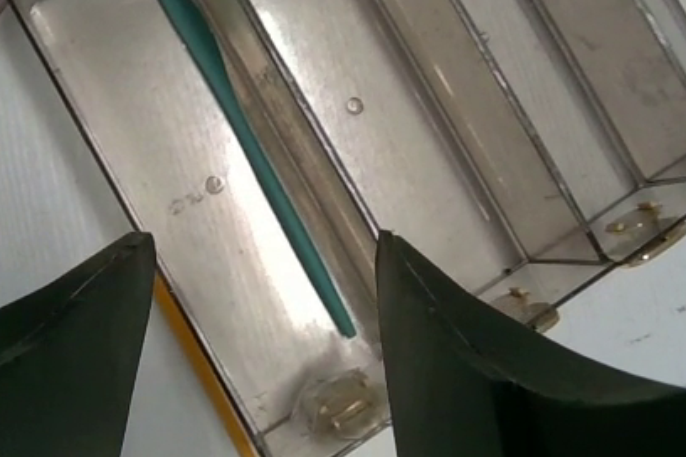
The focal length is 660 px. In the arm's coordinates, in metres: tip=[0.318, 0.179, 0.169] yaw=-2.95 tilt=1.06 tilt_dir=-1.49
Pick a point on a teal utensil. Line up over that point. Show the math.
Teal utensil: pixel (184, 15)
Where the gripper would land: (209, 265)
Gap right in the picture ≈ -0.016 m
Gap up in the picture ≈ 0.115 m
Picture right, in the arm's axes = (cos(yaw), sin(yaw)) = (cos(-2.95), sin(-2.95)) = (-0.982, -0.190)
Picture up, in the arm's axes = (-sin(yaw), cos(yaw)) = (0.190, -0.982)
Move = gap right * picture right + gap up * picture up = -0.016 * (-0.982, -0.190) + 0.115 * (0.190, -0.982) = (0.038, -0.110) m
Target = tip + move = (0.318, 0.179) + (0.038, -0.110) = (0.356, 0.069) m
Length of the move = sqrt(0.038^2 + (-0.110)^2) = 0.116 m
Lined up already (within 0.02 m)? 0.116 >= 0.02, so no
